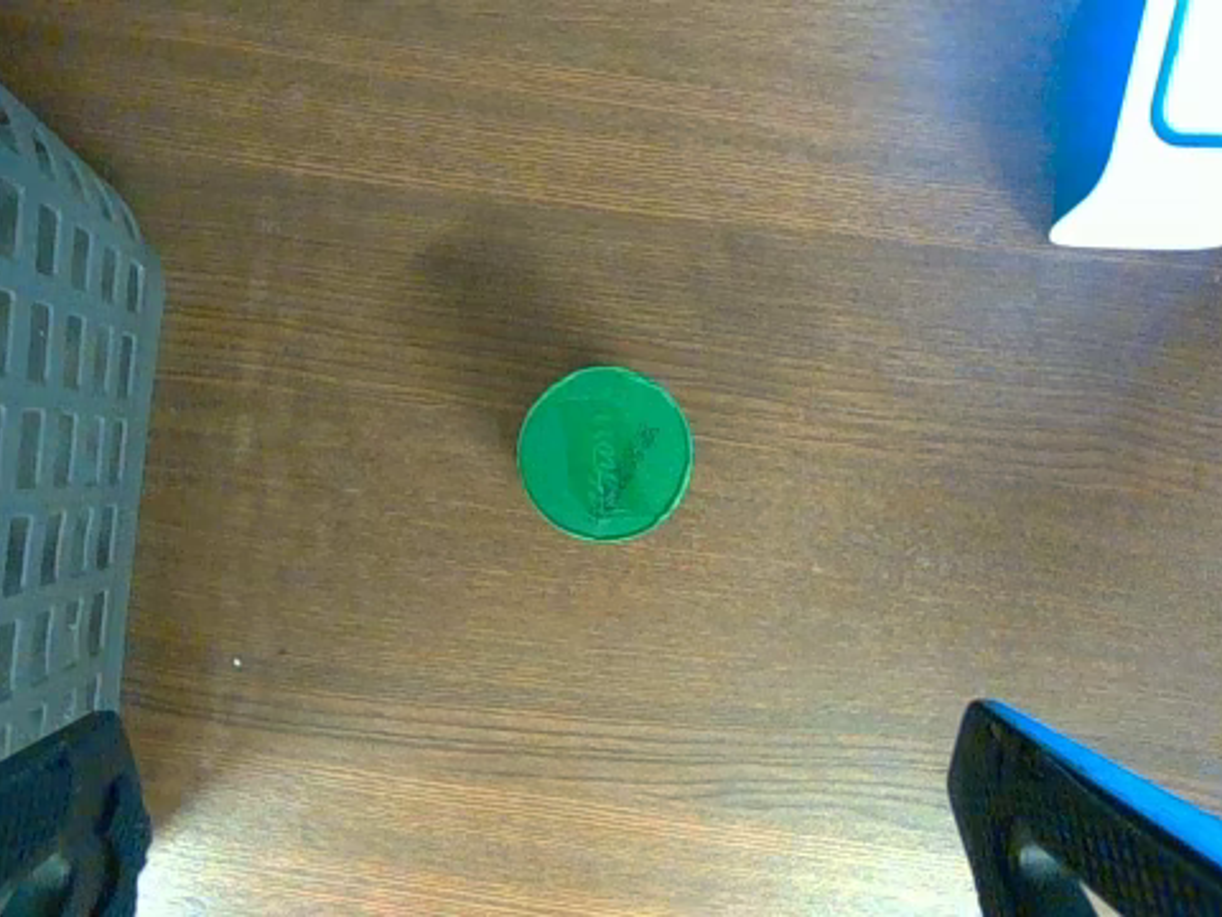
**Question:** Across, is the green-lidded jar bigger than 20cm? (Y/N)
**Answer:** N

